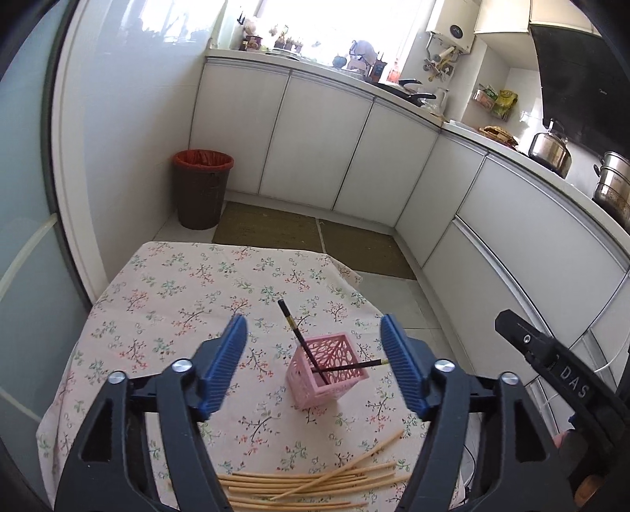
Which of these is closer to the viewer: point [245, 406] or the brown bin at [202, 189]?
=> Point [245, 406]
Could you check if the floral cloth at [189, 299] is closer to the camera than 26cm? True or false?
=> False
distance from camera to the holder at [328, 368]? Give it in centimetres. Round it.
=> 31cm
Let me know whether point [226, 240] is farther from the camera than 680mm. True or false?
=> True
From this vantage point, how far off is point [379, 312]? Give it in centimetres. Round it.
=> 54cm
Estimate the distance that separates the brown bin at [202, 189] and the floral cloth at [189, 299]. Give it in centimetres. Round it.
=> 61cm
